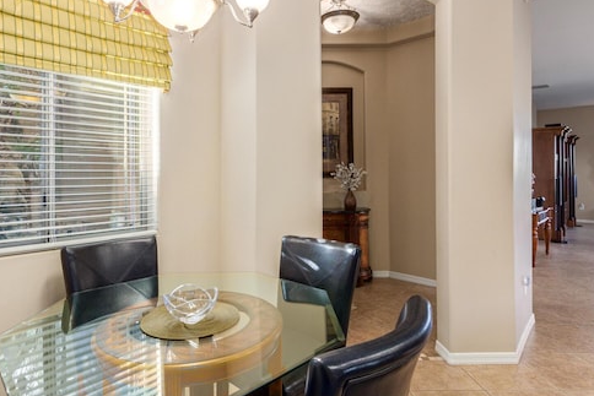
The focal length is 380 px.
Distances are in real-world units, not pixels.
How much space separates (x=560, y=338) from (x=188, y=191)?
9.67ft

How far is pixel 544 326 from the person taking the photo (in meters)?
3.34

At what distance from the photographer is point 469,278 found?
8.73ft

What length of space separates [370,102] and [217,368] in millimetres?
3919

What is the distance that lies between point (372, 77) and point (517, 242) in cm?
253

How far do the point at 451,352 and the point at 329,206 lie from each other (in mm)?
2128

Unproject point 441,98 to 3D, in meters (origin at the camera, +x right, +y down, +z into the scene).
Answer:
(0.98, -0.68, 2.69)

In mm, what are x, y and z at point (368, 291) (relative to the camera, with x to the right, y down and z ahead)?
(735, 968, 4161)

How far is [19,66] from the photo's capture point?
5.65 ft

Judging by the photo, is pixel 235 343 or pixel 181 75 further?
pixel 181 75

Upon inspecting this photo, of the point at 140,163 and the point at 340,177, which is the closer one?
the point at 140,163

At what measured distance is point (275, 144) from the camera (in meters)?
2.44

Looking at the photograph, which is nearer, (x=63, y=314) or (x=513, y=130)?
(x=63, y=314)

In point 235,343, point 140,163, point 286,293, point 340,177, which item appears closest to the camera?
point 235,343

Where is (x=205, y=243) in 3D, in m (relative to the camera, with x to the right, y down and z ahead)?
(-0.63, 0.31, 2.59)

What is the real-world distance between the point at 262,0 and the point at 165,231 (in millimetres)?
1522

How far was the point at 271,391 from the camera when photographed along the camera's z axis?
1.46 meters

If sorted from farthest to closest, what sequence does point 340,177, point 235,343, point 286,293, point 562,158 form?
1. point 562,158
2. point 340,177
3. point 286,293
4. point 235,343

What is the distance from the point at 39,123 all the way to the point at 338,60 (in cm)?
340

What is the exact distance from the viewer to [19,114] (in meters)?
1.79

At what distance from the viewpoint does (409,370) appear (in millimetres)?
927

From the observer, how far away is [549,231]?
20.3 feet

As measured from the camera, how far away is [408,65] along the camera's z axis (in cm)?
435
